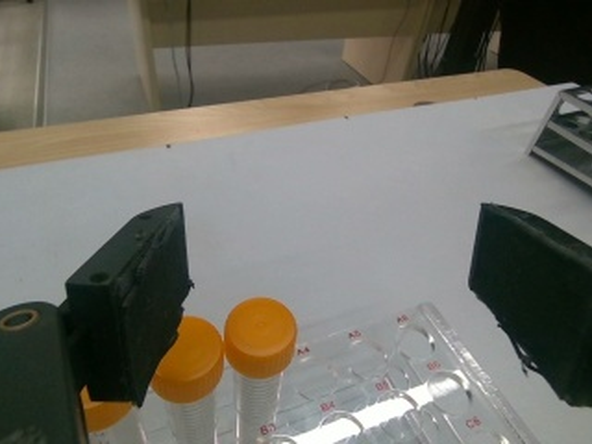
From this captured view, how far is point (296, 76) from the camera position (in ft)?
6.830

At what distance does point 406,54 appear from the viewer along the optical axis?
174.6 centimetres

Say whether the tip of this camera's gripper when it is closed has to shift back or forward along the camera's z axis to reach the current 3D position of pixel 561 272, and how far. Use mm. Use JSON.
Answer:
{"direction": "back", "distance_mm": 36}

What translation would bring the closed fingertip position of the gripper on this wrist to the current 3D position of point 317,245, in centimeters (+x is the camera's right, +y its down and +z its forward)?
(0.8, 1.6, 19.7)

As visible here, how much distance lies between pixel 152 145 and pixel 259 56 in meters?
2.013

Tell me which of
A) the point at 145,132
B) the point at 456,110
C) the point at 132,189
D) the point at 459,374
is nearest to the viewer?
the point at 459,374

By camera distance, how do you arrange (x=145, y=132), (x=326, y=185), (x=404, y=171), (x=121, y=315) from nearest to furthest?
(x=121, y=315), (x=326, y=185), (x=404, y=171), (x=145, y=132)

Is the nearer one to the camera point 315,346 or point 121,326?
point 121,326

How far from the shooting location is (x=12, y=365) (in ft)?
0.170

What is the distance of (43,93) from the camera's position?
1.773 meters

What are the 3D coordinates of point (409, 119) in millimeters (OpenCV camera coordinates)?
(132, -120, 470)

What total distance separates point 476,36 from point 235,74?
1.127m

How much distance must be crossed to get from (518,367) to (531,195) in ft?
0.642

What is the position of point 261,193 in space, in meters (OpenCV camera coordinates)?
(-0.030, -0.025, 0.347)

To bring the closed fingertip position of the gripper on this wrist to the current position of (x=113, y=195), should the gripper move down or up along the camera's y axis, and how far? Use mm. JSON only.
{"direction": "up", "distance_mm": 24}

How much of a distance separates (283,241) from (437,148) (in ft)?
0.722

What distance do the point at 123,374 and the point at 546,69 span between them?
4.930 ft

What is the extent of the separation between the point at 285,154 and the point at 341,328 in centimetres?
19.4

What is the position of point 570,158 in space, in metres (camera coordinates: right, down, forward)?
(0.274, -0.064, 0.404)

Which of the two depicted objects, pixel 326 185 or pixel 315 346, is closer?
pixel 315 346

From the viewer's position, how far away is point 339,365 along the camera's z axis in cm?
16.5

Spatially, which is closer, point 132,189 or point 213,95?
point 132,189

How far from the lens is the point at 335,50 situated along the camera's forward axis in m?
2.406

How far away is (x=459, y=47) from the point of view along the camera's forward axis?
4.666 ft

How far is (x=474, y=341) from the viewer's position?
0.858 feet

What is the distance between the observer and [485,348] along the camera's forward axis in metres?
0.259

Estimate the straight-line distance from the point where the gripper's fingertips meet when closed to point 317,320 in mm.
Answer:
161
